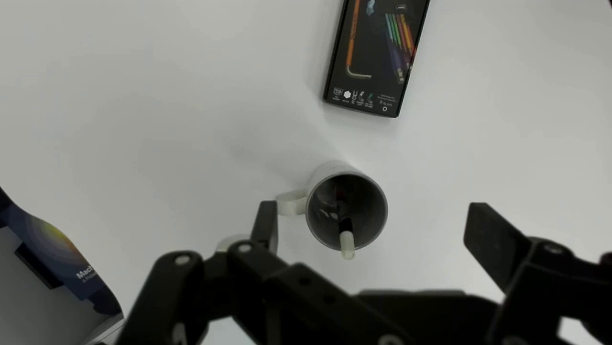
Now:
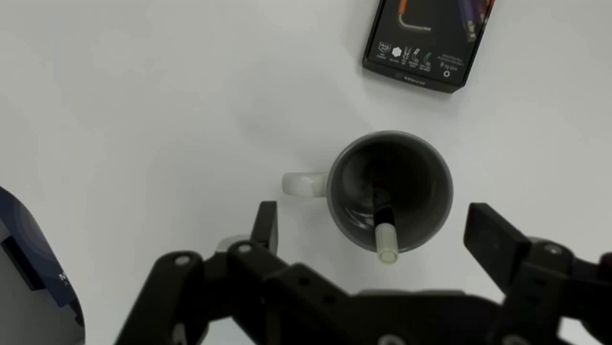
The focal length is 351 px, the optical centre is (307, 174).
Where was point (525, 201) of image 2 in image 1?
[447, 192]
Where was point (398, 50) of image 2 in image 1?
[348, 93]
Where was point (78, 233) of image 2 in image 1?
[108, 247]
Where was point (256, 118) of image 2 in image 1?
[243, 146]
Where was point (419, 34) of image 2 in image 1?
[362, 80]
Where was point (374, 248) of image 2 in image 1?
[338, 248]
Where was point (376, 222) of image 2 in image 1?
[340, 229]
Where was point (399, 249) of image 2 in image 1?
[355, 248]
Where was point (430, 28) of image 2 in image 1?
[370, 76]
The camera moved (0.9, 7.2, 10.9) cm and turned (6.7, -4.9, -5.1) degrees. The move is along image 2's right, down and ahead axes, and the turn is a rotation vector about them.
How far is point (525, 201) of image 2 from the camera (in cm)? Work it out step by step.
Same point in image 1: (447, 192)
Lens distortion: small
Corrected for the turn = (447, 192) rotated by (-6.7, 4.9, 5.1) degrees = (481, 250)
Shift in y = 250 - 201 = 49 px
Pixels from centre = 250 - 174 = 76 px
Depth = (focal length * move down - pixels from centre * move ahead) / shift = (351 * 7.2 - 76 * 10.9) / 49 = (2527.2 - 828.4) / 49 = 1698.8 / 49 = 34.7 cm
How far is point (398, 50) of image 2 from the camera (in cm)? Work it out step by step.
Same point in image 1: (348, 93)
Lens distortion: small
Corrected for the turn = (348, 93) rotated by (-6.7, 4.9, 5.1) degrees = (383, 140)
Shift in y = 140 - 50 = 90 px
Pixels from centre = 140 - 174 = -34 px
Depth = (focal length * move down - pixels from centre * move ahead) / shift = (351 * 7.2 - (-34) * 10.9) / 90 = (2527.2 - (-370.6)) / 90 = 2897.8 / 90 = 32.2 cm
